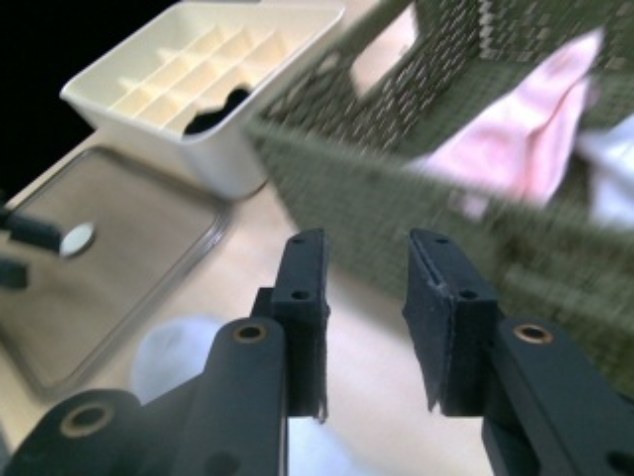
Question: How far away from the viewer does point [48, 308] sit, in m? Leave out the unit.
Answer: 0.377

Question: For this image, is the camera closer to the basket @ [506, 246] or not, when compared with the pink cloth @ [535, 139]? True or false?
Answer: True

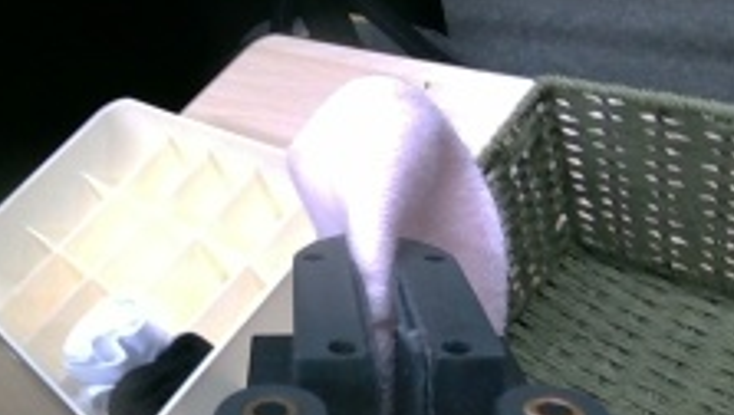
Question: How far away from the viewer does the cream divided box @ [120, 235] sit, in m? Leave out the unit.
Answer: 0.527

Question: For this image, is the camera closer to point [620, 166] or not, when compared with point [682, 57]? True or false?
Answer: True

